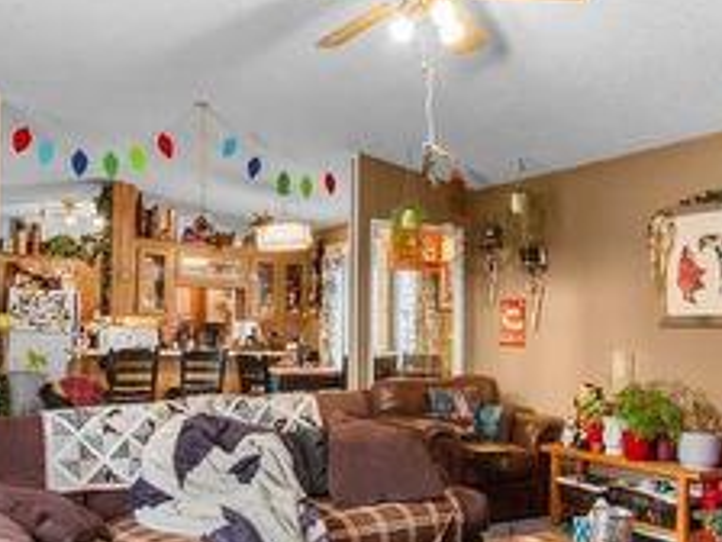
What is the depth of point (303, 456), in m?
3.51
